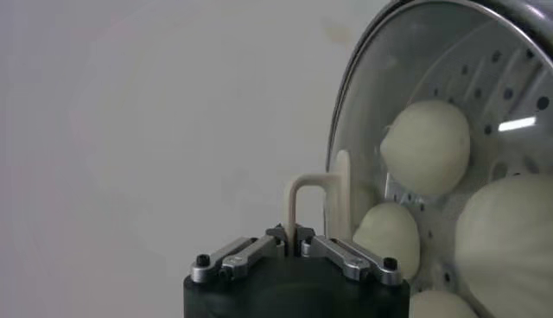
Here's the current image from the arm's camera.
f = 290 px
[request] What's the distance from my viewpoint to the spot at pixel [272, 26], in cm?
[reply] 51.8 cm
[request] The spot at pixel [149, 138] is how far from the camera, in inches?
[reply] 19.3 in
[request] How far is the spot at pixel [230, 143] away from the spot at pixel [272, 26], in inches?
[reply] 9.0 in
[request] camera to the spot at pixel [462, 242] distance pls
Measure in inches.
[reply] 5.6 in
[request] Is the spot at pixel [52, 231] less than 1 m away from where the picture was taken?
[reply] yes
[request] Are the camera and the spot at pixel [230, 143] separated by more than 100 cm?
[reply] no
